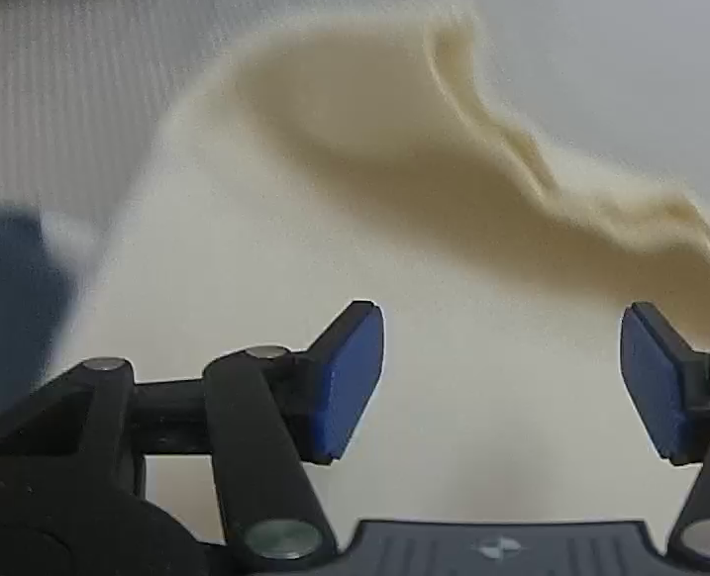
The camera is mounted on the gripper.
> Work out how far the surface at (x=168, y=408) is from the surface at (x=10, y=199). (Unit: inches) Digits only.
7.6
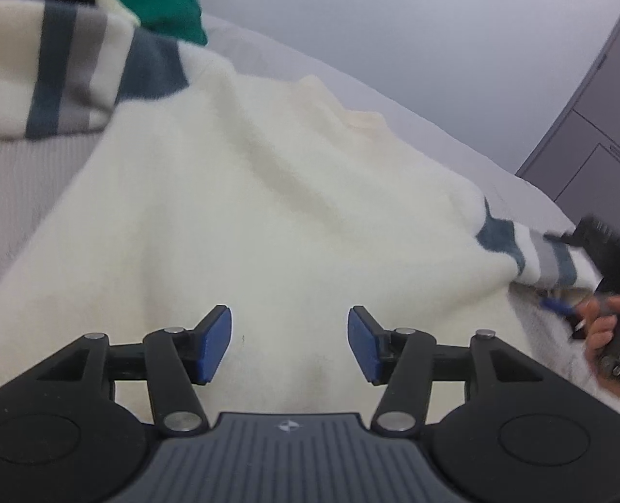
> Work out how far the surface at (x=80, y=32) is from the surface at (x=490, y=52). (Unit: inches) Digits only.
71.8
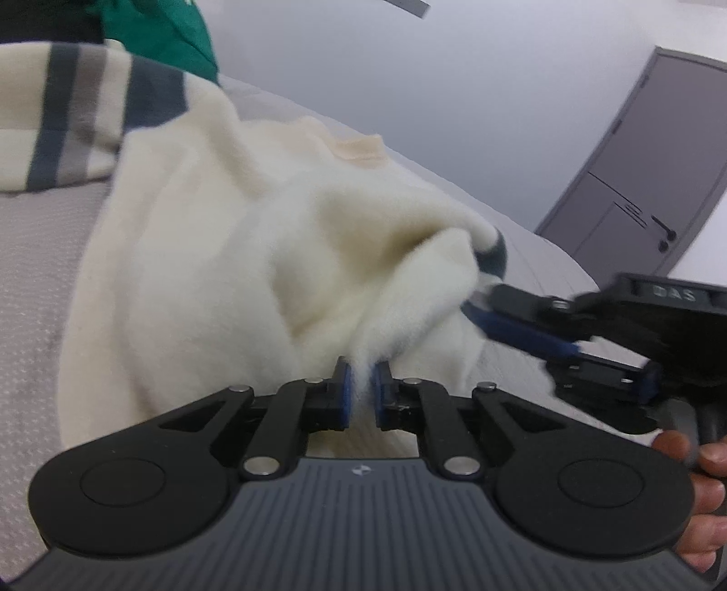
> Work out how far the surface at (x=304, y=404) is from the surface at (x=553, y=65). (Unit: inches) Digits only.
79.4
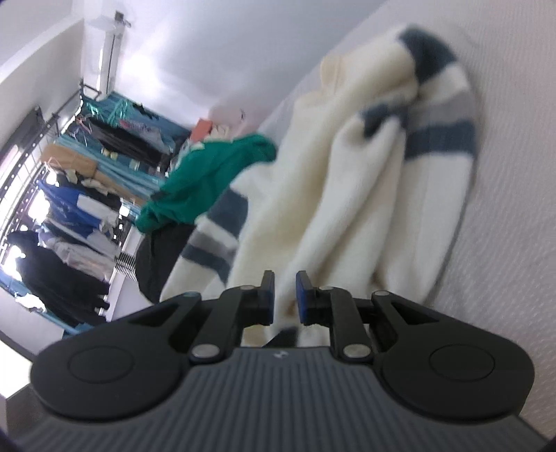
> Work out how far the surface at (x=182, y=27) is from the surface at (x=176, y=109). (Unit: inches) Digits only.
32.4
